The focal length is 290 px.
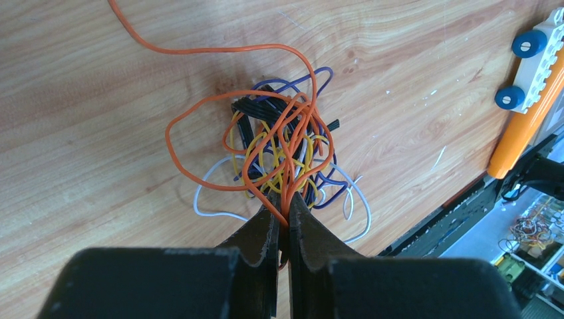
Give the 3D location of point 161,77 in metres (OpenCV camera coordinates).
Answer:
(-0.060, -0.041, 0.137)

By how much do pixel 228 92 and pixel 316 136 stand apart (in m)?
0.055

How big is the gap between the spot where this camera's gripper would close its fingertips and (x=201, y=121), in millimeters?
61

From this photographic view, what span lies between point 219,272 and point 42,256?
167 mm

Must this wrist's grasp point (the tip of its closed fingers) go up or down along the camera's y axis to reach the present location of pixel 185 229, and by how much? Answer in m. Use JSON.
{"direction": "down", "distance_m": 0.027}

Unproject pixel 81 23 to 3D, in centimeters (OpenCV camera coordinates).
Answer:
(-8.1, -5.5, 11.2)

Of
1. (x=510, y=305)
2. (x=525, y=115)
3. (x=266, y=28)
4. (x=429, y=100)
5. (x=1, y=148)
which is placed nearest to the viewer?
(x=510, y=305)

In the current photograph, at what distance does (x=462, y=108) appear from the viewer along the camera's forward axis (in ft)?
1.056

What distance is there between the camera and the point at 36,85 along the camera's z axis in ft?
0.370

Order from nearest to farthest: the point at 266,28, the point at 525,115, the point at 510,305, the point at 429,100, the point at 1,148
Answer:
the point at 510,305 < the point at 1,148 < the point at 266,28 < the point at 429,100 < the point at 525,115

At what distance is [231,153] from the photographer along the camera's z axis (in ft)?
0.581

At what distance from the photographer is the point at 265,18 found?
151 millimetres

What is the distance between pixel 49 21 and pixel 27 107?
0.116 ft

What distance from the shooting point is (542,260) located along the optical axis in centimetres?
368.3

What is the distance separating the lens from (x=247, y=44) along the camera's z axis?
15.2 centimetres

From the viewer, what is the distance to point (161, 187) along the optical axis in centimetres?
16.4

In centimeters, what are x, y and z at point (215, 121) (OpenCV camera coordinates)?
(-4.1, -2.3, 16.3)

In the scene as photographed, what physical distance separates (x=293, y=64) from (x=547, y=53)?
31.6cm

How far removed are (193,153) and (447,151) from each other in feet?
1.030

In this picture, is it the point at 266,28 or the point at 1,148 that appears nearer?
the point at 1,148

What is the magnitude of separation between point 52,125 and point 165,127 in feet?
0.153

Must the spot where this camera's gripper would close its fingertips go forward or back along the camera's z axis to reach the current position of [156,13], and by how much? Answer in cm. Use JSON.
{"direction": "back", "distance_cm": 2.6}

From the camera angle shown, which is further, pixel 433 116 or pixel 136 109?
pixel 433 116

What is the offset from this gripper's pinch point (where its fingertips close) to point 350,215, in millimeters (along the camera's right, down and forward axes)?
(67, 37, 146)

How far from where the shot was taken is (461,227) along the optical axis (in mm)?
525

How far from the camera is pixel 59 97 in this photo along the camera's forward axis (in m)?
0.119

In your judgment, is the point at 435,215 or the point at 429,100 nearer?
the point at 429,100
